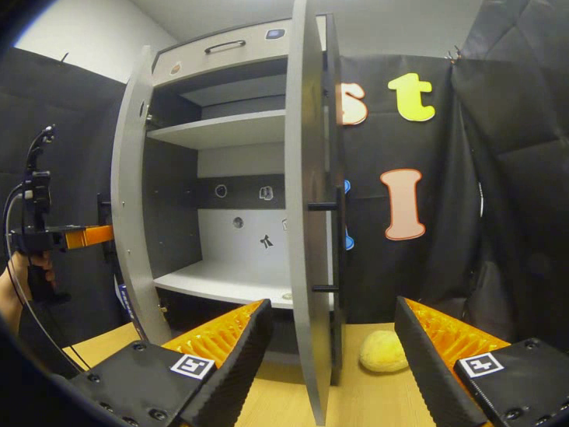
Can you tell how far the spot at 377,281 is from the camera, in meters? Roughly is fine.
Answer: about 0.97 meters
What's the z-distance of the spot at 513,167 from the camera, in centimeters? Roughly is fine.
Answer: about 46 centimeters
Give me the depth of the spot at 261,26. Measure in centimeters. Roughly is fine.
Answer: about 43 centimeters
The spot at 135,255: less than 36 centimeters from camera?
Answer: no
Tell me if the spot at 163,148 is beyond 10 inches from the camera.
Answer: yes
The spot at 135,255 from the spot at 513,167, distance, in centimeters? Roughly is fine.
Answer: about 101 centimeters
